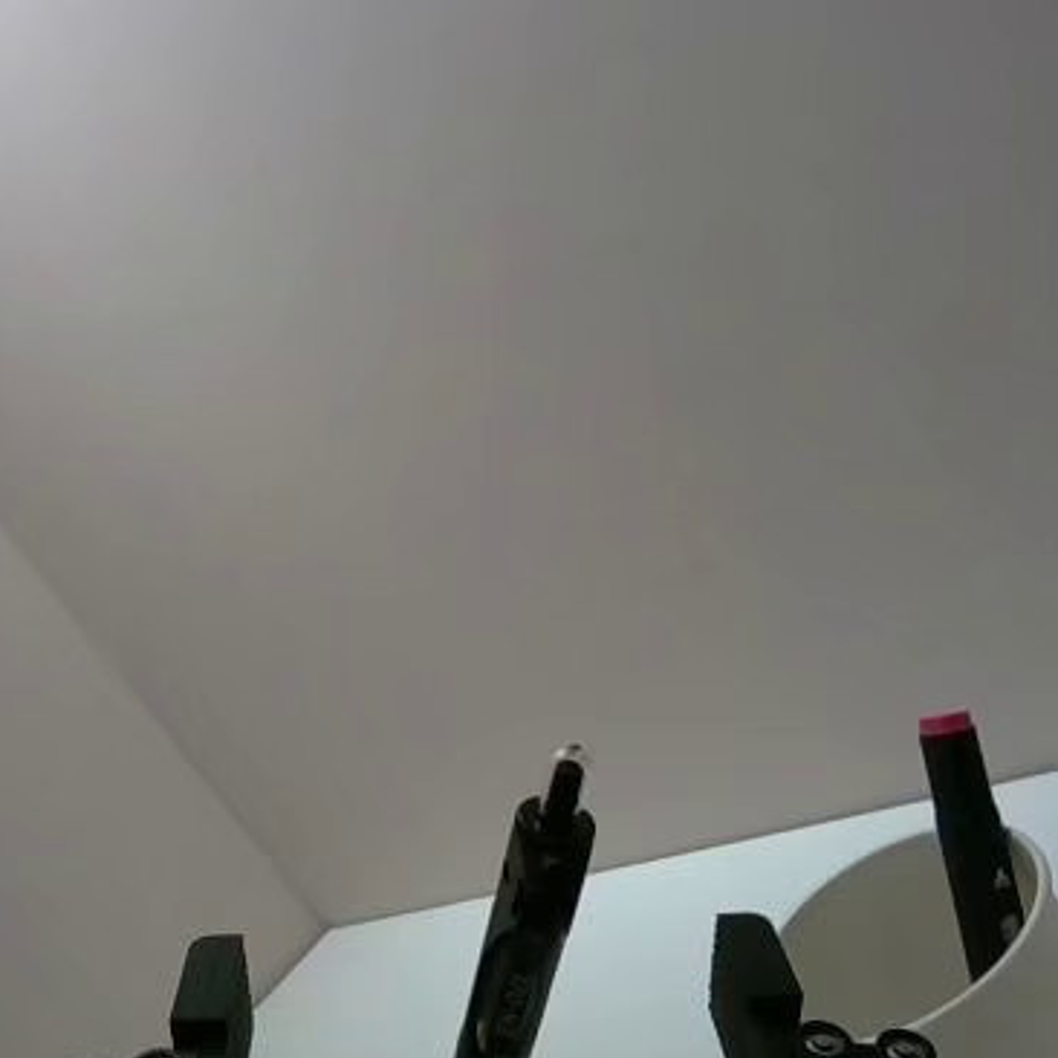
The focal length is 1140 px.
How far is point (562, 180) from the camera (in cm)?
51.0
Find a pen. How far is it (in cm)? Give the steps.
Location: (515, 929)
Edge pixels: (477, 961), (553, 980)
Apparent span = sqrt((553 - 477)^2 + (980 - 961)^2) = 78 px
Actual span ≈ 1.2 cm
Depth = focal length * actual span / apparent span = 1140 * 1.2 / 78 = 17.5 cm
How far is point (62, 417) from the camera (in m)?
0.824
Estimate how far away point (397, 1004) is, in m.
0.778
